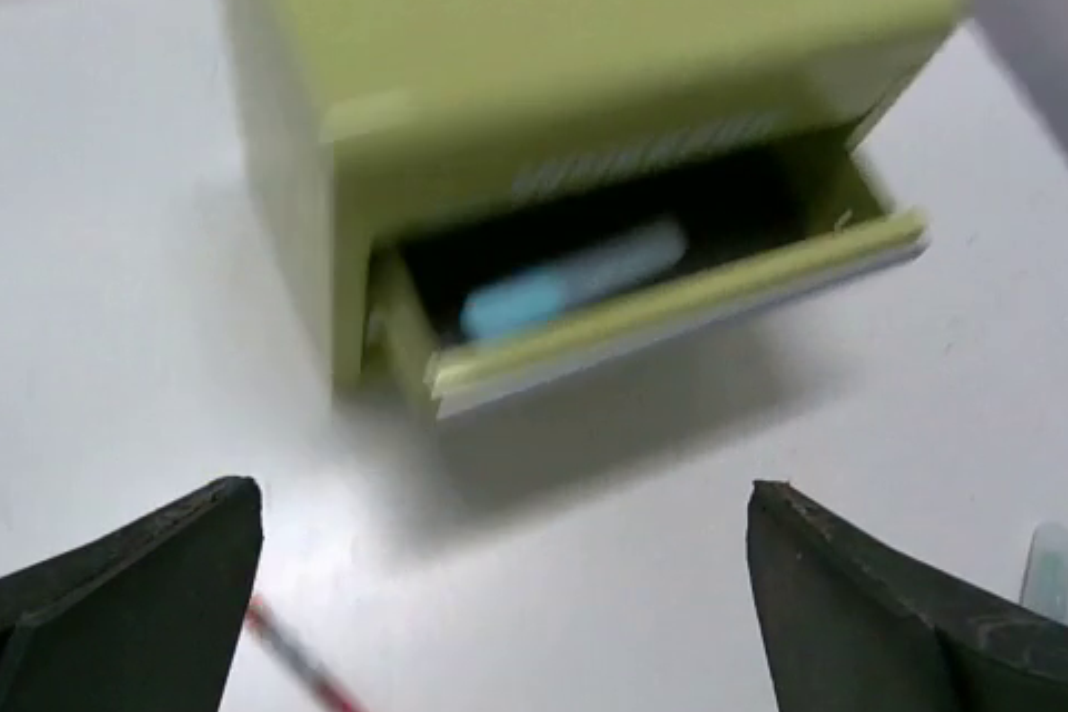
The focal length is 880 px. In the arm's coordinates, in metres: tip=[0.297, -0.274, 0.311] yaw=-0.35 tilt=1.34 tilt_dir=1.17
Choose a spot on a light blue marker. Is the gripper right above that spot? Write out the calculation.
Light blue marker: pixel (575, 283)
Going straight down, the gripper lands at: (390, 699)
Error right in the picture: about 0.064 m
Error up in the picture: about 0.169 m
Picture right, in the arm's axes = (cos(yaw), sin(yaw)) = (cos(-0.35), sin(-0.35)) = (0.939, -0.343)
Picture up, in the arm's axes = (-sin(yaw), cos(yaw)) = (0.343, 0.939)
Move = error right * picture right + error up * picture up = 0.064 * (0.939, -0.343) + 0.169 * (0.343, 0.939) = (0.118, 0.137) m
New position = tip + move = (0.297, -0.274) + (0.118, 0.137) = (0.415, -0.137) m
Length of the move = sqrt(0.118^2 + 0.137^2) = 0.181 m
Lined up (within 0.02 m)? 0.181 >= 0.02, so no
